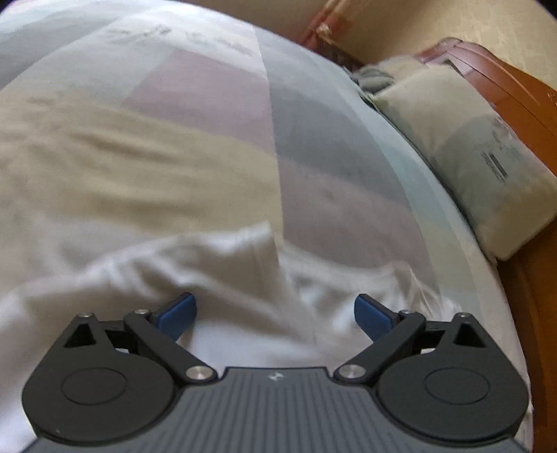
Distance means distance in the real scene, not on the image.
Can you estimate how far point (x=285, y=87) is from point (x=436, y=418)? Roughly 472 mm.
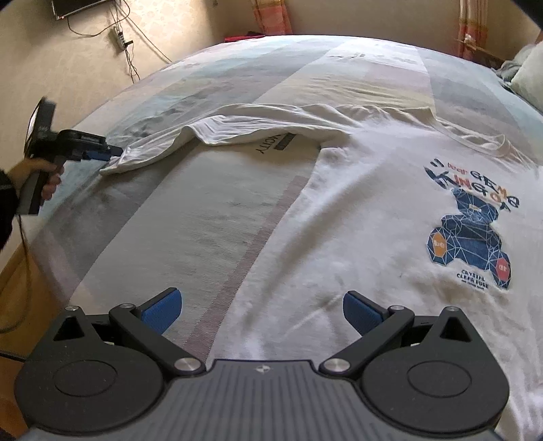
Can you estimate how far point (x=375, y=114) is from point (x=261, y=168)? Roughly 222 mm.
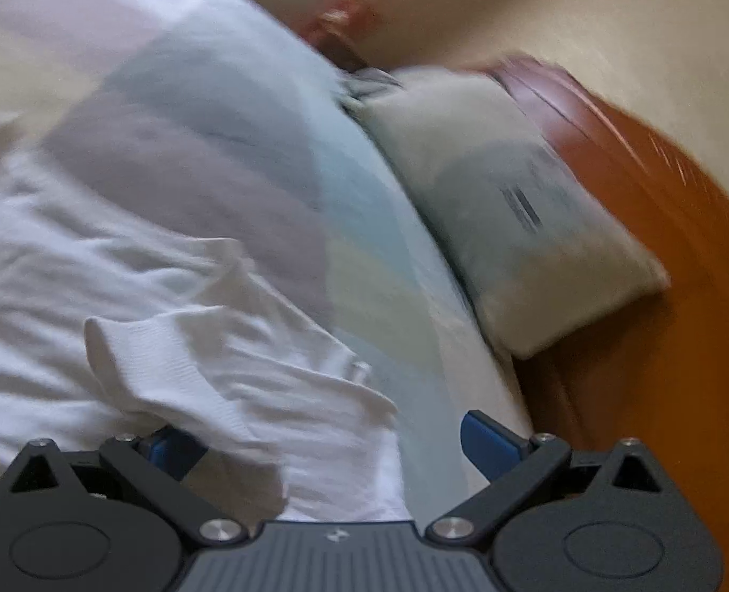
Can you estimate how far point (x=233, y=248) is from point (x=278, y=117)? Roughly 282 mm.
